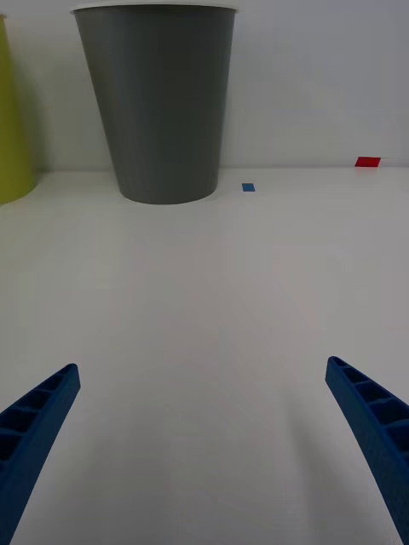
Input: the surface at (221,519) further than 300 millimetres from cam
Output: No.
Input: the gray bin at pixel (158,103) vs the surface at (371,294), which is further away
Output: The gray bin at pixel (158,103).
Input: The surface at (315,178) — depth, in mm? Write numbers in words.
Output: Five hundred seventy-four millimetres.
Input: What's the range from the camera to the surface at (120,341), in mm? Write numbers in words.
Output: Two hundred fifty-eight millimetres.
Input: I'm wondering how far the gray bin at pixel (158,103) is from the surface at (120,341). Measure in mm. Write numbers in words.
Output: Two hundred ninety-two millimetres.
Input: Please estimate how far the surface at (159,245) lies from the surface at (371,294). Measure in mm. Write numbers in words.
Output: Two hundred twenty-three millimetres.
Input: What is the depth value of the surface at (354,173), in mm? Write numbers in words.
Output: Six hundred one millimetres.
